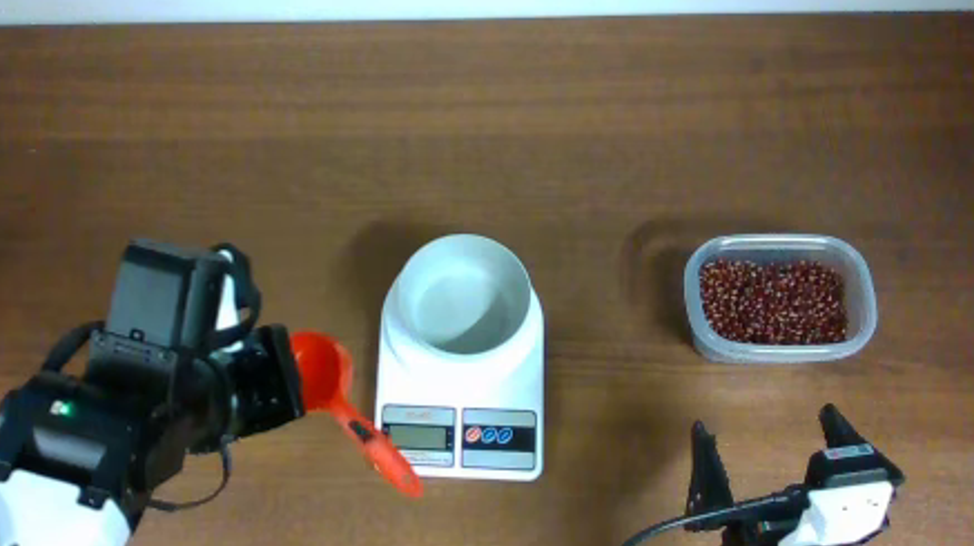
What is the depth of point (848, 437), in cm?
72.9
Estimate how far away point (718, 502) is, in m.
0.70
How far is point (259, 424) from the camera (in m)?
0.67
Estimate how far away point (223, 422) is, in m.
0.63
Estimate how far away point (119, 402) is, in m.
0.51
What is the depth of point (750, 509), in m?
0.69
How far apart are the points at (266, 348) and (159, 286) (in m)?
0.13
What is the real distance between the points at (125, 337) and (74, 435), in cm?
7.3
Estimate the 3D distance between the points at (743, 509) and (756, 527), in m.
0.01
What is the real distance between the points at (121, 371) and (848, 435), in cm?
50.8
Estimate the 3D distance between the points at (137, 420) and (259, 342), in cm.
16.8
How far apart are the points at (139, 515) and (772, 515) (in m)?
0.42
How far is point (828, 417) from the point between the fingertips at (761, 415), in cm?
4.8
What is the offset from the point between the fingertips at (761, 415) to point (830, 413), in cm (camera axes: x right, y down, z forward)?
4.8, -0.2, -1.0
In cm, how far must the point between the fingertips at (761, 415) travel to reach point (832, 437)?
5.4
